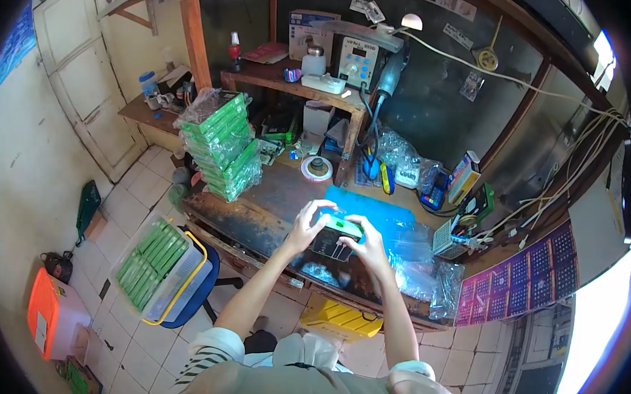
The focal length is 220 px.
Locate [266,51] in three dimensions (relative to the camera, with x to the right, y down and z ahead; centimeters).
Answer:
(-14.4, -44.3, 54.9)

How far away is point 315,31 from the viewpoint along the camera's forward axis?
1.518 feet

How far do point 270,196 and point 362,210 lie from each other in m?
0.280

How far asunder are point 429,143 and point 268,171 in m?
0.612

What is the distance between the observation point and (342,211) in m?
0.631

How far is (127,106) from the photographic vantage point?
821 millimetres

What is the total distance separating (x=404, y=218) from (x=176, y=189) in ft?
4.262

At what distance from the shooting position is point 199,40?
36.1 cm

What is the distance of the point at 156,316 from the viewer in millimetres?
496

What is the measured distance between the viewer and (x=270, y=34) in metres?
0.598

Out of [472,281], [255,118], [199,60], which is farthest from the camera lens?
[255,118]

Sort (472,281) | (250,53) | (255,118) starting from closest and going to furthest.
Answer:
1. (472,281)
2. (250,53)
3. (255,118)

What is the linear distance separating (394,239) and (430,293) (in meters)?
0.194

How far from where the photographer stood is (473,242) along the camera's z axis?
0.458m

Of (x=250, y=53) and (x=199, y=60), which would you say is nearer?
(x=199, y=60)

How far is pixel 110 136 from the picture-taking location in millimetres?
1290

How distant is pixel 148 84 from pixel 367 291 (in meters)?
1.292

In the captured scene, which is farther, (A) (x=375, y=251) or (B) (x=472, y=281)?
(B) (x=472, y=281)

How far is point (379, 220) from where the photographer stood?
0.632 meters

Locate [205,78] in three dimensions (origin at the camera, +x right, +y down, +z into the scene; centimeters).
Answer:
(-28.3, -30.6, 45.2)

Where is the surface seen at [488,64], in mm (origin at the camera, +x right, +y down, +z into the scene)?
(465, -343, 357)

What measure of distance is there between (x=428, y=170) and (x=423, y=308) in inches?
16.45

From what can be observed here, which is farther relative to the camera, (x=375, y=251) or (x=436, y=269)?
(x=436, y=269)
